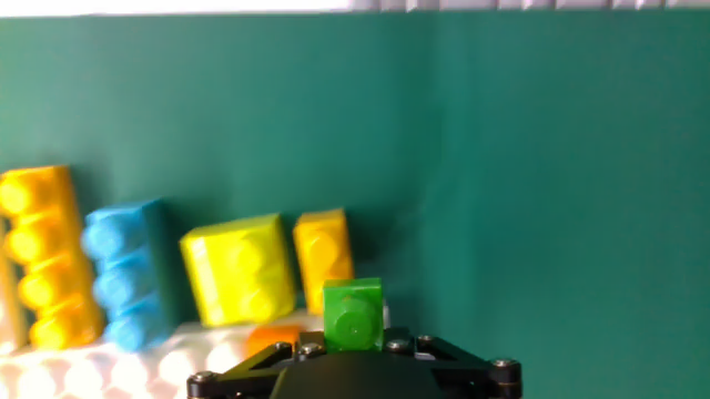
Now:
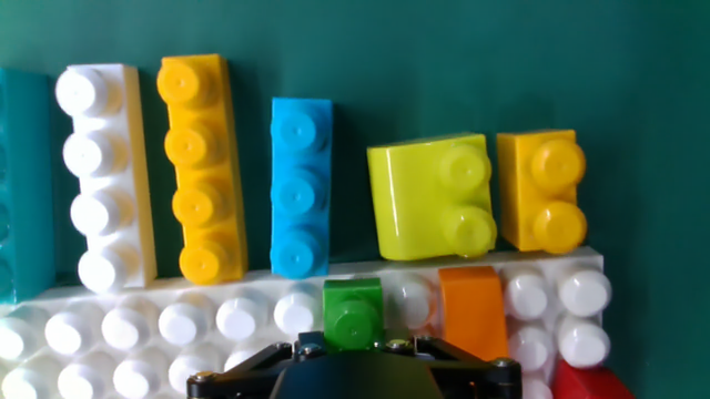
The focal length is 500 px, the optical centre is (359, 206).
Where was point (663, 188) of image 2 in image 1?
[439, 249]
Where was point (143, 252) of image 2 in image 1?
[8, 329]
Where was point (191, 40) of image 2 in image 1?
[35, 152]
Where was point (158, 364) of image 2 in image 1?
out of view
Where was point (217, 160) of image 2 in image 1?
[58, 254]
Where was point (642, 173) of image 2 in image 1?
[421, 238]
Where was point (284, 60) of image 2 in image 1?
[115, 164]
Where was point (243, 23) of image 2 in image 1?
[77, 136]
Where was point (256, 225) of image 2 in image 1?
hidden
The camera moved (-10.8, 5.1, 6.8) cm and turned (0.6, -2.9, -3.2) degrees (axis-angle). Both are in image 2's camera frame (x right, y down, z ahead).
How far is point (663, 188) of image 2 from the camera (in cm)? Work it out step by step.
Match in image 1: (439, 249)
Lens distortion: small
With the camera's turn undone = (439, 249) rotated by (-0.6, 2.9, 3.2) degrees = (463, 260)
Shift in x = 463 − 663 = -200 px
Pixels from centre = 463 − 359 = 104 px
Depth = (focal length × move right − pixels from centre × move ahead) ÷ shift = (500 × (-10.8) − 104 × 6.8) ÷ (-200) = (-5400 − 707.2) ÷ (-200) = -6107.2 ÷ (-200) = 30.5 cm
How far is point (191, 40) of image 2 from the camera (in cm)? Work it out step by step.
Match in image 1: (35, 152)
Lens distortion: small
With the camera's turn undone = (35, 152) rotated by (-0.6, 2.9, 3.2) degrees = (73, 142)
Shift in x = 73 − 191 = -118 px
Pixels from centre = 73 − 359 = -286 px
Depth = (focal length × move right − pixels from centre × move ahead) ÷ shift = (500 × (-10.8) − (-286) × 6.8) ÷ (-118) = (-5400 − (-1944.8)) ÷ (-118) = -3455.2 ÷ (-118) = 29.3 cm
